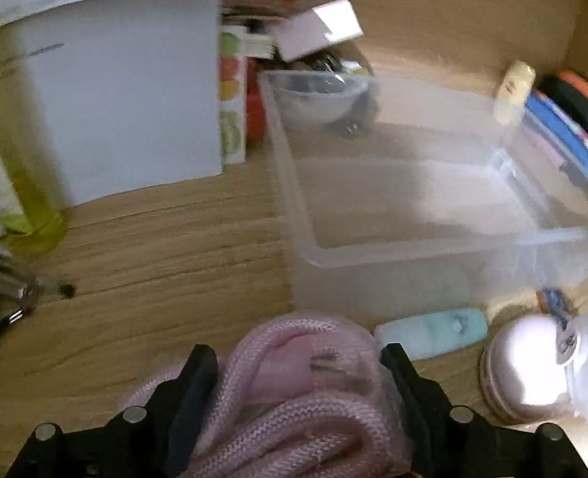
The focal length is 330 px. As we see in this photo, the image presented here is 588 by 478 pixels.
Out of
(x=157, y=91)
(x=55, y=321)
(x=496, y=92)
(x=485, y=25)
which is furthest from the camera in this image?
(x=496, y=92)

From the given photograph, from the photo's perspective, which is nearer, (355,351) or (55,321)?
(355,351)

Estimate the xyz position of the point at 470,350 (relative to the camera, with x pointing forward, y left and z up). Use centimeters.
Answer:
(16.5, -10.4, -6.4)

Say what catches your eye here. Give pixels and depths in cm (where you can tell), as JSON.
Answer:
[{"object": "white file holder", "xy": [123, 99], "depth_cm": 17.0}, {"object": "yellow-green bottle", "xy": [13, 151]}, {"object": "clear plastic bin", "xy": [315, 220]}]

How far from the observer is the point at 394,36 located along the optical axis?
0.31 meters

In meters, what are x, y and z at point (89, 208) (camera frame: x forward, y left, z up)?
(0.207, 0.151, 0.025)

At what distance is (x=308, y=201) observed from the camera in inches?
9.01

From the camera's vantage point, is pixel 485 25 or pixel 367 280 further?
pixel 485 25

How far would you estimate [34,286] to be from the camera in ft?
0.51

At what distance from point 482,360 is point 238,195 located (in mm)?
192

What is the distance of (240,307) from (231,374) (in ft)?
0.23

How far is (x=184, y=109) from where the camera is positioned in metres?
0.19

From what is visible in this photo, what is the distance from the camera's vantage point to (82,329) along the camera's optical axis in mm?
150

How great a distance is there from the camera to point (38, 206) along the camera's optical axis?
0.535 feet

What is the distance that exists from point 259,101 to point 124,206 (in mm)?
122

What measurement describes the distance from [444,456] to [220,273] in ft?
0.49

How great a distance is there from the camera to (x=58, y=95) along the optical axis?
0.15 meters

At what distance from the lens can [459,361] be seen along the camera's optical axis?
0.525ft
